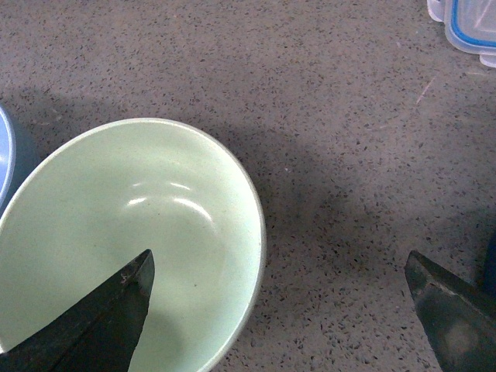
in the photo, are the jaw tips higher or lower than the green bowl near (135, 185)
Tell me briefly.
In the photo, the jaw tips appear lower than the green bowl near (135, 185).
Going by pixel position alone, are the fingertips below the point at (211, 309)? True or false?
False.
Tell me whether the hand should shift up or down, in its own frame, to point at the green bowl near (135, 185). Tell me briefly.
Move down.
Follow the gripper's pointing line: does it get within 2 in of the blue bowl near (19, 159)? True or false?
False.
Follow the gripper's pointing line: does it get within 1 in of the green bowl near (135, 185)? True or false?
False.
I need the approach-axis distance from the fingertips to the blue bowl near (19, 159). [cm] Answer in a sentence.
Moving straight along its axis, the tool tip reaches the level of the blue bowl near (19, 159) after 8.0 cm.
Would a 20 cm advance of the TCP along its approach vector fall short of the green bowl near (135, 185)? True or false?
False.
